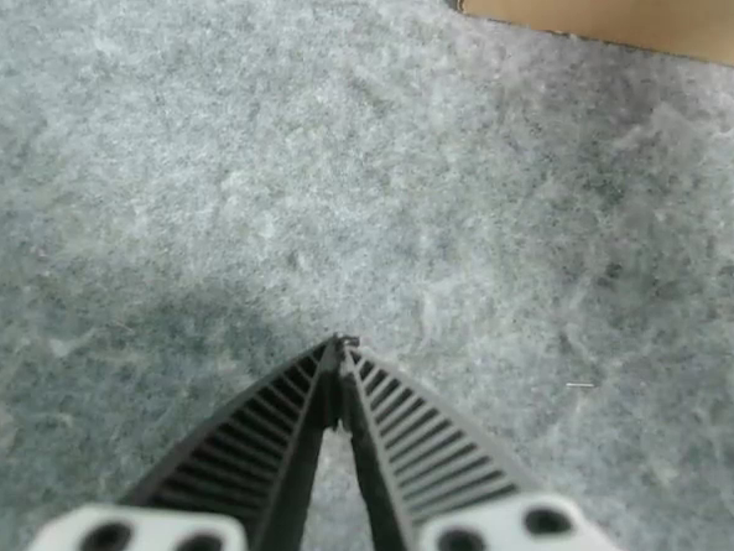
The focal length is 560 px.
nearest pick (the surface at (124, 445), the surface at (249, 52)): The surface at (124, 445).
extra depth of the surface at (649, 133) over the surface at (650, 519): 36 millimeters.
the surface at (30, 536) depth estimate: 146 millimeters.
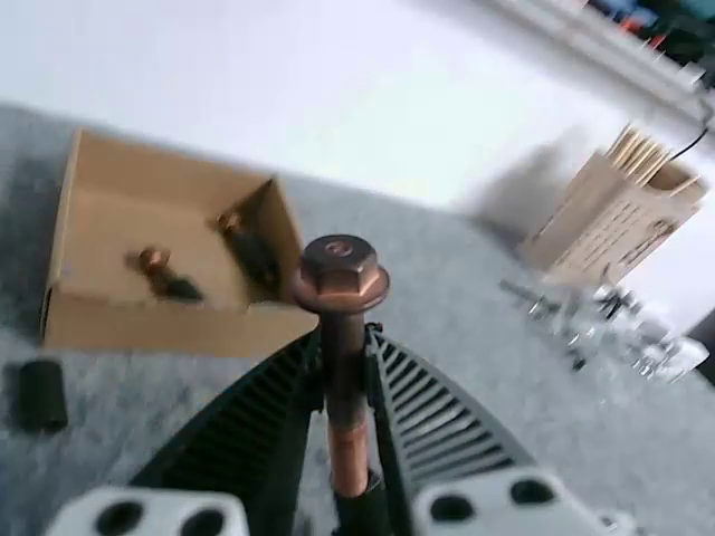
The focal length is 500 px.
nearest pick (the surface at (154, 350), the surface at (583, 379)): The surface at (154, 350).
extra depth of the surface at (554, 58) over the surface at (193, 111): 102 millimeters.
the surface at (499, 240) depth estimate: 733 millimeters.
